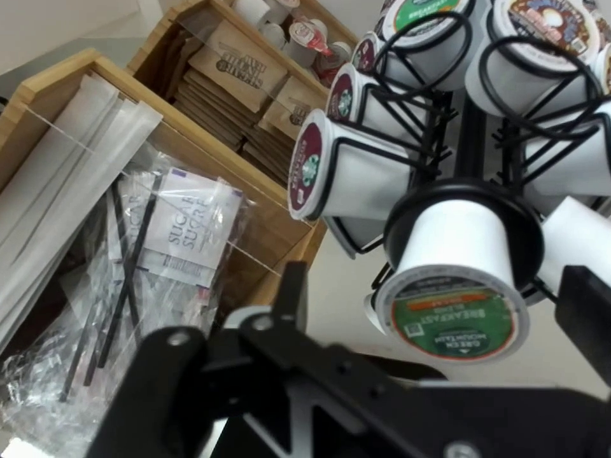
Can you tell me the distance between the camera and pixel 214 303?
0.30 m

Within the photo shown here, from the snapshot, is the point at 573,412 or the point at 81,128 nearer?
the point at 573,412

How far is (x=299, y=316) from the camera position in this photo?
13.1 centimetres

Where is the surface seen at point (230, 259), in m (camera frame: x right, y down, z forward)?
(-0.049, 0.020, 0.309)

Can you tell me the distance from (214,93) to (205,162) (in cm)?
10.4

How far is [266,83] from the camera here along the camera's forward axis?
368 mm

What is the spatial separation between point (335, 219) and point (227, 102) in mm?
179

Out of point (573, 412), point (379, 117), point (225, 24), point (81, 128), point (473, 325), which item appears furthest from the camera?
point (225, 24)

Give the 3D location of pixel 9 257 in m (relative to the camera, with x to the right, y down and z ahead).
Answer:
(-0.169, 0.017, 0.284)

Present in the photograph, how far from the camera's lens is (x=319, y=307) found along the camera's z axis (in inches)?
25.52

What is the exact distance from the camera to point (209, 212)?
283 mm

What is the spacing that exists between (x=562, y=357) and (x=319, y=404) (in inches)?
27.02

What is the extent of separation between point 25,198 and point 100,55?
9.1 centimetres

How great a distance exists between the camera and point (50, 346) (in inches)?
11.71

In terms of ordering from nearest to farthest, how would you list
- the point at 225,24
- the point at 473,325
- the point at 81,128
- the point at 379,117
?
the point at 473,325, the point at 379,117, the point at 81,128, the point at 225,24

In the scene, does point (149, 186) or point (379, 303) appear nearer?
point (379, 303)

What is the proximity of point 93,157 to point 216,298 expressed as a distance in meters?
0.11

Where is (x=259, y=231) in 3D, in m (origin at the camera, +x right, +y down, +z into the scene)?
(-0.029, 0.001, 0.302)

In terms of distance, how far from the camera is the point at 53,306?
31.1 cm

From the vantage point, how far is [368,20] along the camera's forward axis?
1.525ft

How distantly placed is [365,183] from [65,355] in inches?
8.45

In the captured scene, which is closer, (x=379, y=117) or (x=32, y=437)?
(x=379, y=117)

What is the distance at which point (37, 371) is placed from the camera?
293 millimetres
